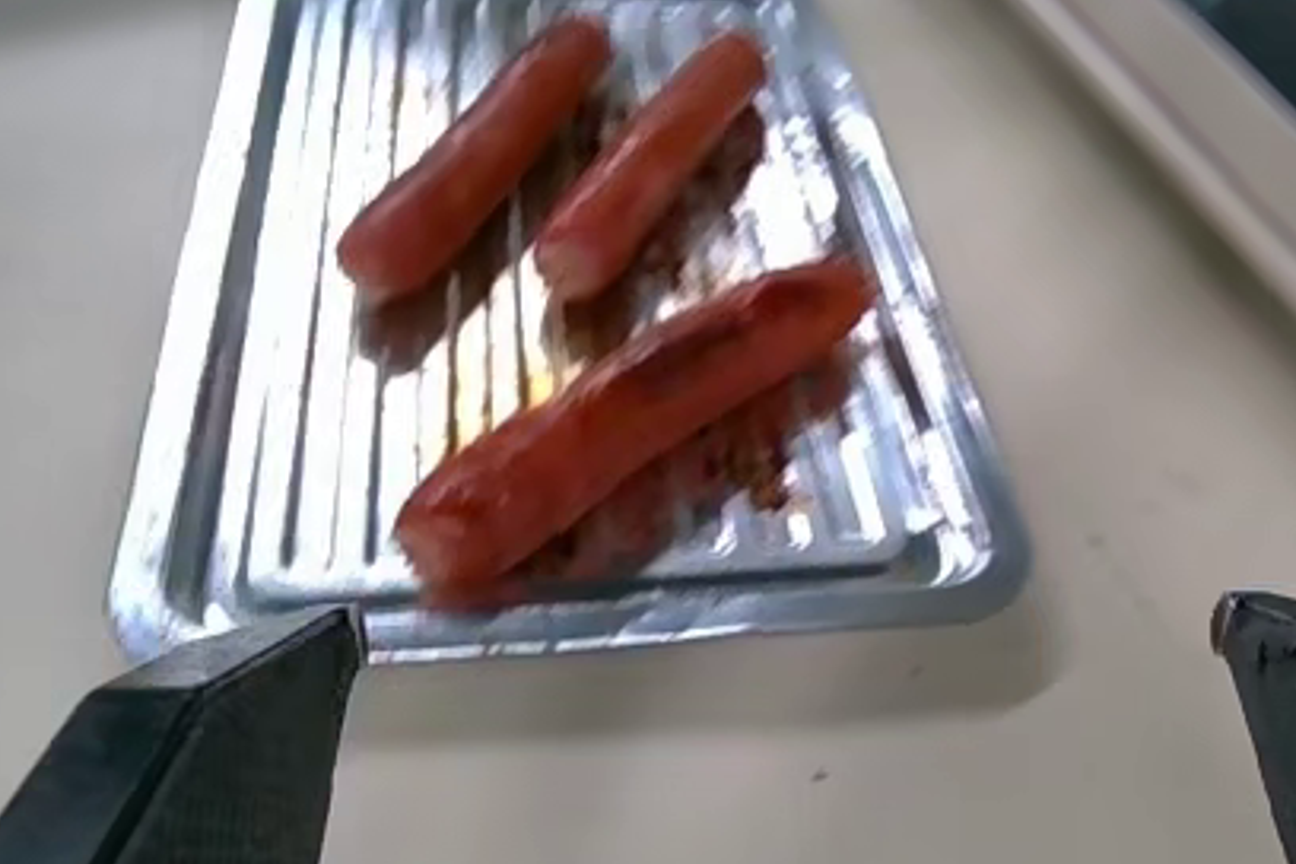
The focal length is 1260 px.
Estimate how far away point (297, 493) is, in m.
0.206
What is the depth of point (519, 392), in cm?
22.9
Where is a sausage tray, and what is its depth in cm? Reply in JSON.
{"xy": [293, 433], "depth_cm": 21.5}
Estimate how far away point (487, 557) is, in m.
0.194
